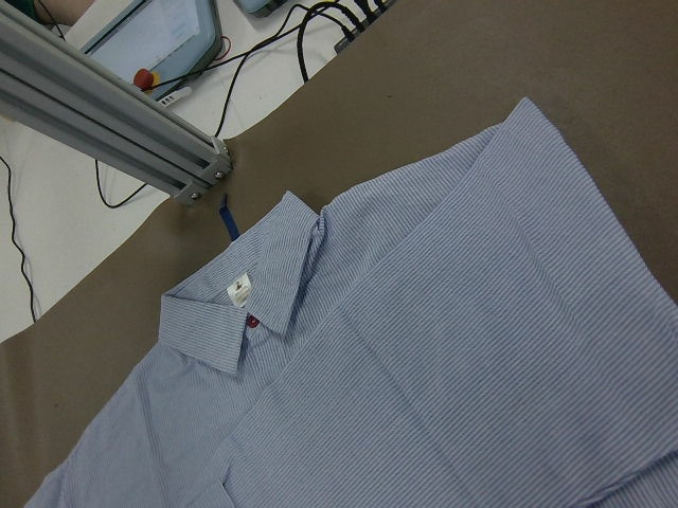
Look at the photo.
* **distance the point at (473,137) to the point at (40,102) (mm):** 311
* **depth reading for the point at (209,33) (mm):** 696
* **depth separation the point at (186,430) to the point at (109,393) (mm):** 64
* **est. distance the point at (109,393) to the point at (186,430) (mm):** 117
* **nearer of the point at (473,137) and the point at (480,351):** point at (480,351)
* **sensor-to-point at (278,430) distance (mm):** 371
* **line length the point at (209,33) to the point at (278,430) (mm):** 570
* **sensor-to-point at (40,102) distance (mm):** 346
